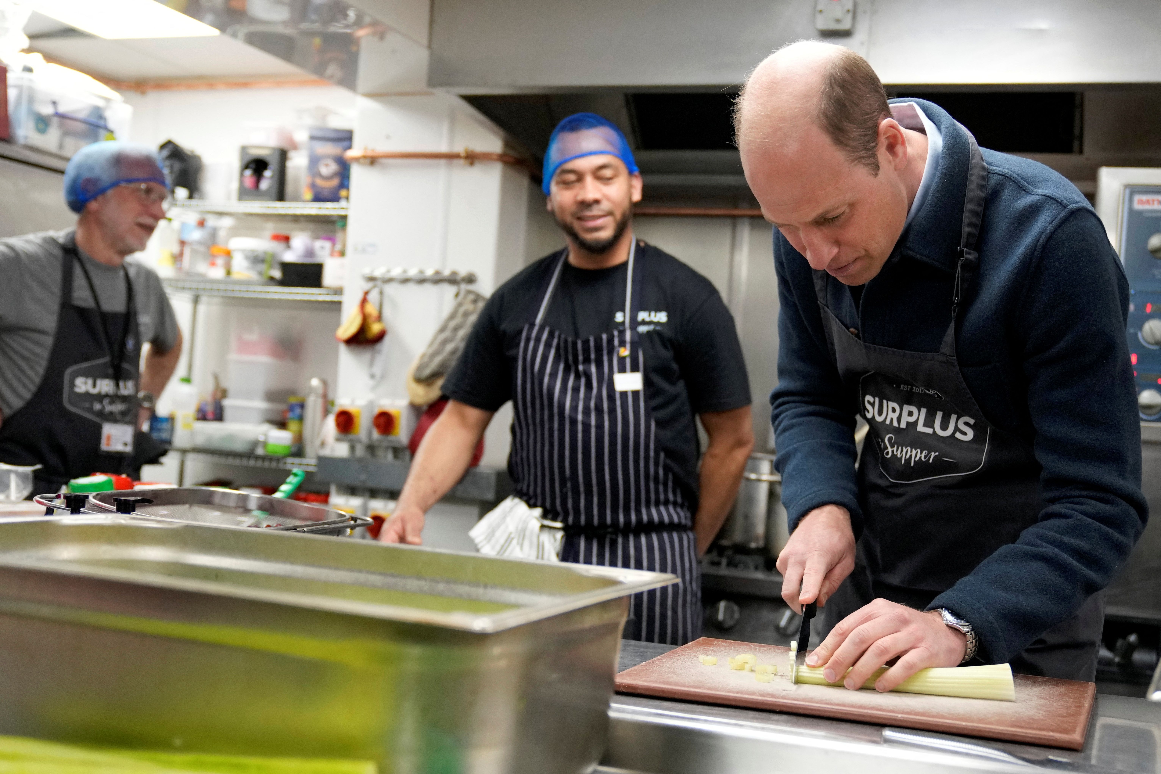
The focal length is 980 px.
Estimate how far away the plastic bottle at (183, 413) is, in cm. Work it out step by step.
Opposite edges: (186, 377), (184, 448)
Real size: about 26.1 cm
Size in the image = sqrt((186 - 184)^2 + (448 - 377)^2) = 71 px
Depth = focal length * real size / size in the image = 980 * 26.1 / 71 = 360.3 cm
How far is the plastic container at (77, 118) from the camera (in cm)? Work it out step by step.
Opposite edges: (7, 94), (126, 133)
Real size: about 39.3 cm
Size in the image = sqrt((126 - 7)^2 + (133 - 94)^2) = 125 px
Depth = focal length * real size / size in the image = 980 * 39.3 / 125 = 308.1 cm
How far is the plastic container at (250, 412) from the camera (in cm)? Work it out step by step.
Opposite edges: (222, 406), (285, 410)
Real size: about 22.9 cm
Size in the image = sqrt((285 - 222)^2 + (410 - 406)^2) = 63 px
Depth = focal length * real size / size in the image = 980 * 22.9 / 63 = 356.2 cm
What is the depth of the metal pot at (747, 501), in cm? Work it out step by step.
Opposite edges: (763, 453), (742, 547)
Real size: about 26.0 cm
Size in the image = sqrt((763 - 742)^2 + (547 - 453)^2) = 96 px
Depth = focal length * real size / size in the image = 980 * 26.0 / 96 = 265.4 cm
